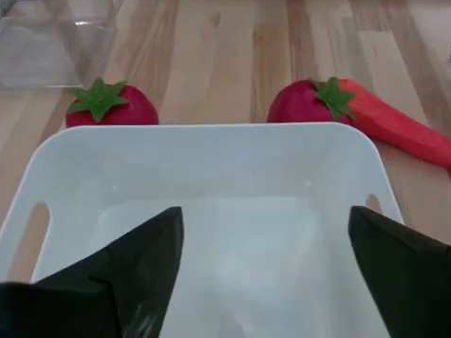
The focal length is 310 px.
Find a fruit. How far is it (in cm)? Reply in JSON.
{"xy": [115, 104], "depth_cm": 21.9}
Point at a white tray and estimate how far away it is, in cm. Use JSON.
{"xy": [265, 181], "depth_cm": 23.2}
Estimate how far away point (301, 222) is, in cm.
23.4
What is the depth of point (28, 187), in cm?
16.5
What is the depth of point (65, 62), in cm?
33.2
